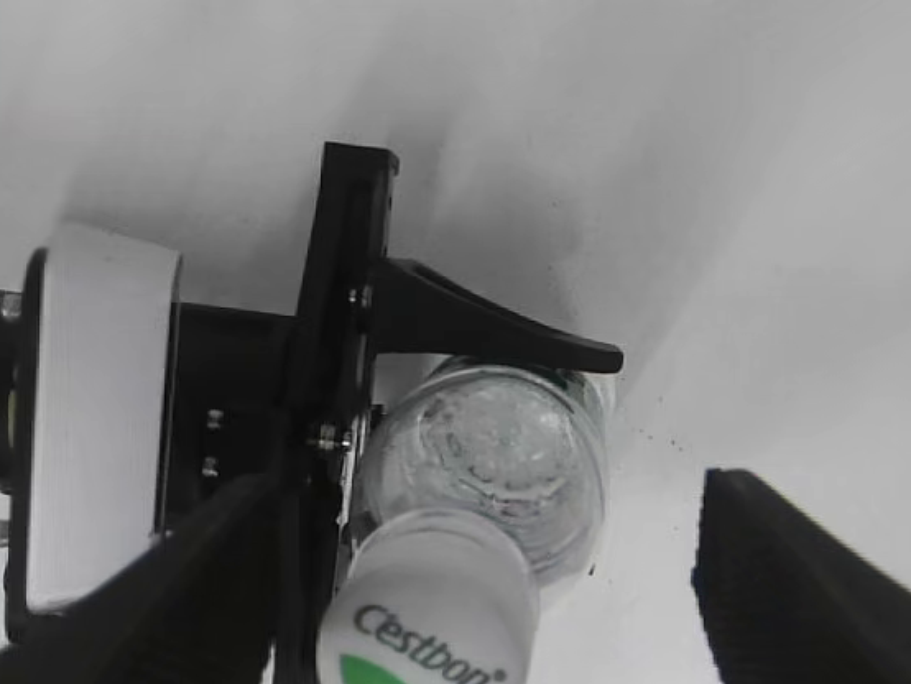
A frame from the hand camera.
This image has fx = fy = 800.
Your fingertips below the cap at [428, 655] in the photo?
No.
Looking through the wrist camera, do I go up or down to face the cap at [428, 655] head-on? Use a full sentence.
Aiming the end effector at the cap at [428, 655] requires, in the camera image, a move down.
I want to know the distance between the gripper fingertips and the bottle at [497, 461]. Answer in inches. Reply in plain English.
Straight-line range from the fingertips to the bottle at [497, 461]: 2.5 inches.
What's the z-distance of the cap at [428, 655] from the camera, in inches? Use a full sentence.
The cap at [428, 655] lies at roughly 4.7 inches from the camera.
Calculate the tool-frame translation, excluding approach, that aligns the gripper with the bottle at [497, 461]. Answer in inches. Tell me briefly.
It's 0.1 inches right and 0.9 inches down.
